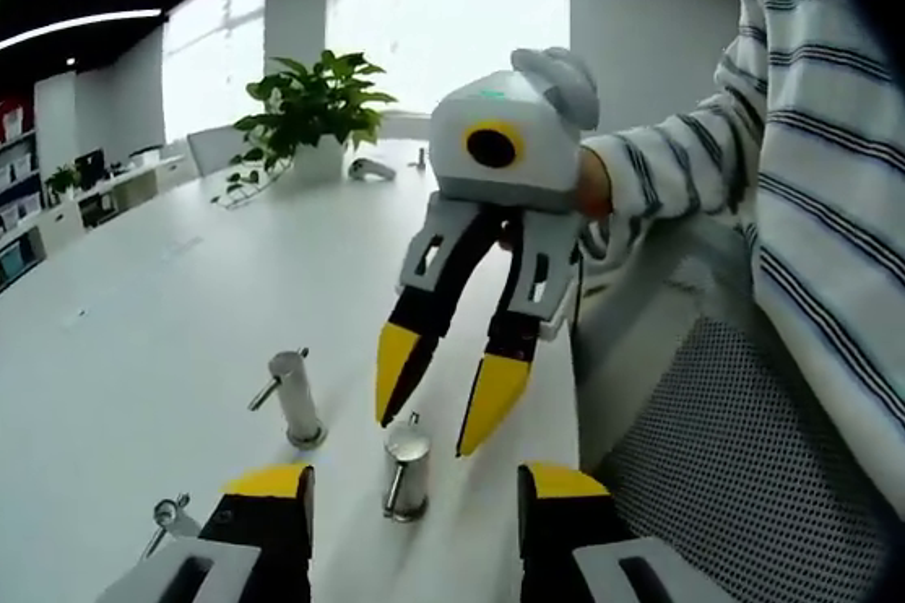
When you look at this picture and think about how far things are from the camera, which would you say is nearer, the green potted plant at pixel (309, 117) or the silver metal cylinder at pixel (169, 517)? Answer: the silver metal cylinder
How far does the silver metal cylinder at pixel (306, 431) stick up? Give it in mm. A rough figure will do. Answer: roughly 65 millimeters
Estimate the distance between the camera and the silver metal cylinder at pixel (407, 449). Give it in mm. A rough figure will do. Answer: roughly 134 millimeters
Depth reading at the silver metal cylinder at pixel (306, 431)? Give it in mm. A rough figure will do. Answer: roughly 197 millimeters
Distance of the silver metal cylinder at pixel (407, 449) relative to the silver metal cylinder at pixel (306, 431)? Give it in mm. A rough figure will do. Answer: roughly 90 millimeters
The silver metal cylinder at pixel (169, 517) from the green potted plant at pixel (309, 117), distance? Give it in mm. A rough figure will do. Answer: roughly 843 millimeters
